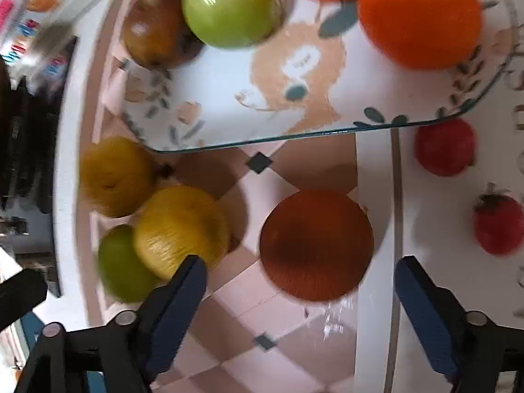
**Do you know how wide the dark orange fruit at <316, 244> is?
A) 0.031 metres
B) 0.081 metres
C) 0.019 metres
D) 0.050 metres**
D)

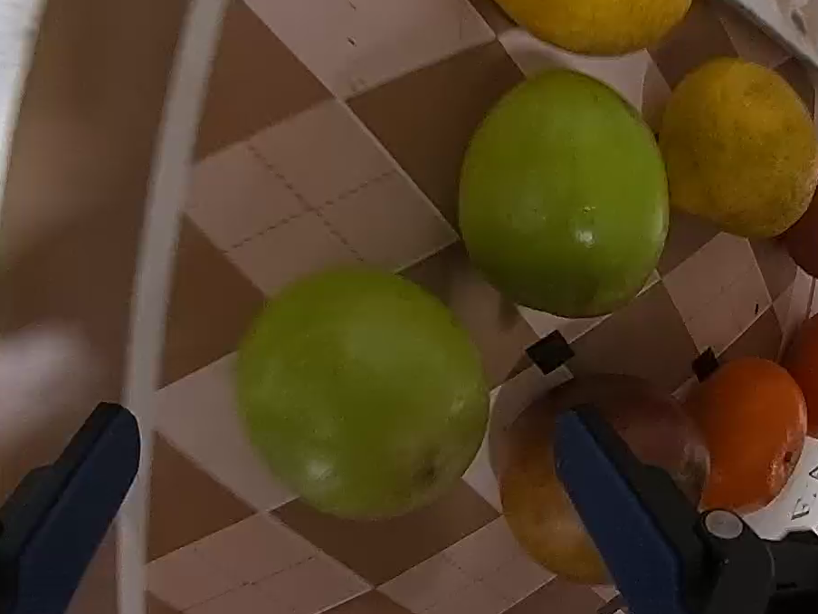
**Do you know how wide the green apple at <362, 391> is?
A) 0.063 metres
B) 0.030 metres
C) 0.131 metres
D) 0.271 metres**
A)

